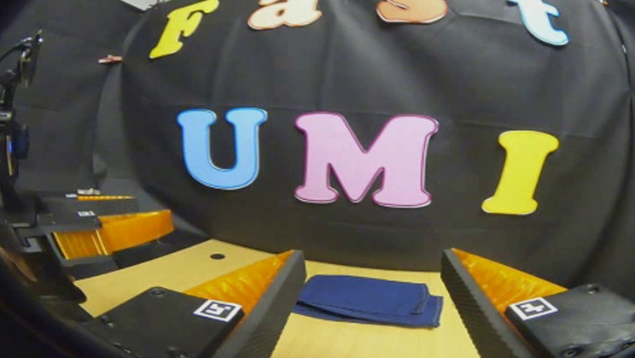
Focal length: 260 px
Question: Tell me the distance between the matching tag seen at [217, 309] and pixel [388, 251].
Answer: Roughly 69.4 cm

Question: Tell me the distance between pixel [551, 110] and pixel [329, 251].
Answer: Roughly 79.8 cm

Question: Tell me the distance between pixel [334, 125] and pixel [375, 234].
Answer: Roughly 35.5 cm

Question: Tell me the distance between pixel [334, 243] and pixel [364, 69].
Answer: Roughly 55.2 cm

Question: Estimate how far from the lens the matching tag seen at [217, 309] is.
Answer: Roughly 7.6 cm

